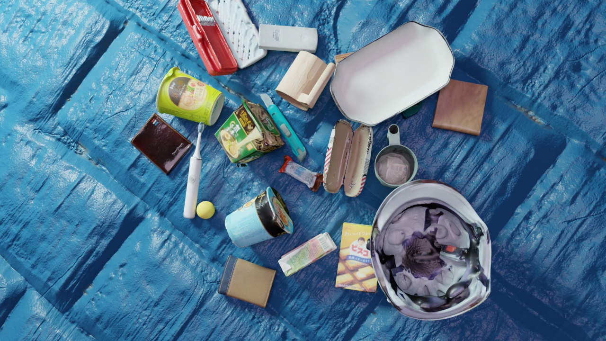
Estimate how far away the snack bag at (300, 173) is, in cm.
96.9
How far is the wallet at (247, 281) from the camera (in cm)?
96.3
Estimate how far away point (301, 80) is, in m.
0.90
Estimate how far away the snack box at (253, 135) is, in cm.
95.6
